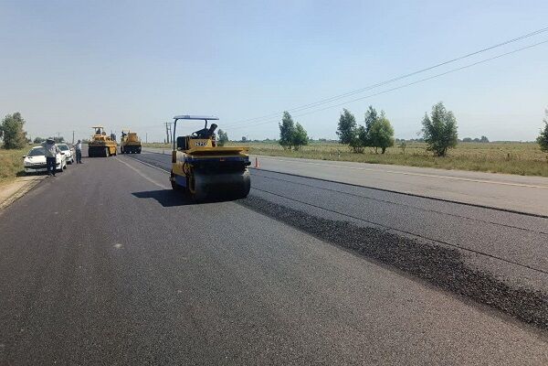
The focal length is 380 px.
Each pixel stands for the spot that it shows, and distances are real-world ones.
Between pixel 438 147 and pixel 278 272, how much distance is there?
171 feet

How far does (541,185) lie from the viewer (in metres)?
14.5

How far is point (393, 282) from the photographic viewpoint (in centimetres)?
465

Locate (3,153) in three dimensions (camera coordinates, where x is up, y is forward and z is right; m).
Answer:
(3.56, 46.06, -32.50)

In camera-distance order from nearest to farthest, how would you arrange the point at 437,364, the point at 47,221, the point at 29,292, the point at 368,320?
the point at 437,364, the point at 368,320, the point at 29,292, the point at 47,221

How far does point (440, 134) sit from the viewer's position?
51.2 meters

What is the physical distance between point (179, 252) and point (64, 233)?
2805 millimetres

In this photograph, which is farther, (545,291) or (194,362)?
(545,291)

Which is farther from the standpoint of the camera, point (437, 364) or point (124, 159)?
point (124, 159)

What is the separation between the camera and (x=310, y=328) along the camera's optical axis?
11.5 ft

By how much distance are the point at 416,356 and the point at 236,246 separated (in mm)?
3671

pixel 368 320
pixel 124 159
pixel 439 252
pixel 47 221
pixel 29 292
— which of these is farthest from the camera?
pixel 124 159

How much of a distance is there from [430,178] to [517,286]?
42.9 feet

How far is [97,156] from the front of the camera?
40.1 m

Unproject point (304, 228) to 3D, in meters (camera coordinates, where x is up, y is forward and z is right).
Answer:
(-0.88, 7.50, 0.60)

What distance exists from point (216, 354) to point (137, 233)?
4606 mm

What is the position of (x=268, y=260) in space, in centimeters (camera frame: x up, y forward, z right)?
(-110, 549, -7)

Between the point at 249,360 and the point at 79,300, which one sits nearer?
the point at 249,360

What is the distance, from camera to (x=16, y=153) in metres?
47.7

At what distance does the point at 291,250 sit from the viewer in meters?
6.02

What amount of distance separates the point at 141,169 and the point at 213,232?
1727cm

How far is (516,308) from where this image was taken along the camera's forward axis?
12.7ft

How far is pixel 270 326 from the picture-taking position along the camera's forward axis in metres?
3.55
